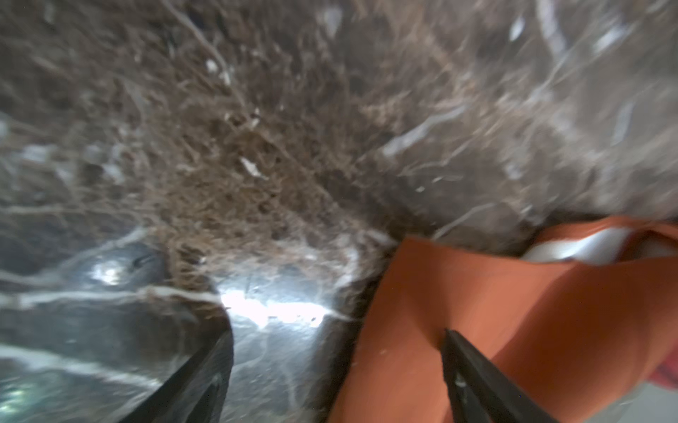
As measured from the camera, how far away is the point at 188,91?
2.62 inches

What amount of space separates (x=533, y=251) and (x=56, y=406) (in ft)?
0.75

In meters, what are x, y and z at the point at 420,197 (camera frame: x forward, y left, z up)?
(0.110, -0.039, 0.006)

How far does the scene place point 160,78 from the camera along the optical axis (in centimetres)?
6.3

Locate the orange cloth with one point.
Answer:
(513, 312)

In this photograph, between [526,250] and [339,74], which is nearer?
[339,74]

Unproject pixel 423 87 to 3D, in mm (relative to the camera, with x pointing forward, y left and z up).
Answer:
(93, -34, 45)

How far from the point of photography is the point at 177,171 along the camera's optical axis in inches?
2.82

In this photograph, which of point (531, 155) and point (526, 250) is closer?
point (531, 155)

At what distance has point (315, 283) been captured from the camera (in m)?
0.10

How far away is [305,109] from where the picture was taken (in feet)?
0.26

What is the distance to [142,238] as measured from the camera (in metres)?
0.07

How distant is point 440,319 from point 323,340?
0.06 meters

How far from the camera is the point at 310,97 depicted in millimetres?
79

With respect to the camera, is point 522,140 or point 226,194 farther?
point 522,140

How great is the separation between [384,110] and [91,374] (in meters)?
0.14

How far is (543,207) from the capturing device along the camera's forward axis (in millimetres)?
150

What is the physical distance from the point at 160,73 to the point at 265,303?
0.08 m
